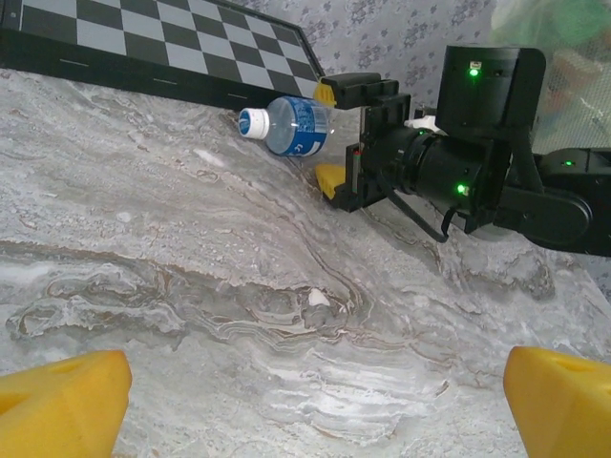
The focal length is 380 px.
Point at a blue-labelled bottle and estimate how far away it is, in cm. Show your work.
Location: (291, 126)
Edges: (238, 124), (328, 128)
Span in the image = √((328 − 238)² + (128 − 124)²) = 90 px
Real span ≈ 9.7 cm
Distance from the camera = focal length × real span / span in the image = 380 × 9.7 / 90 = 41.0 cm
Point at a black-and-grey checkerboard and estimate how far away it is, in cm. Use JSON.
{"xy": [213, 38], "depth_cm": 43.9}
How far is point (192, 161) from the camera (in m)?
0.368
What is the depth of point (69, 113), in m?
0.332
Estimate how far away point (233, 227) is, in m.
0.346
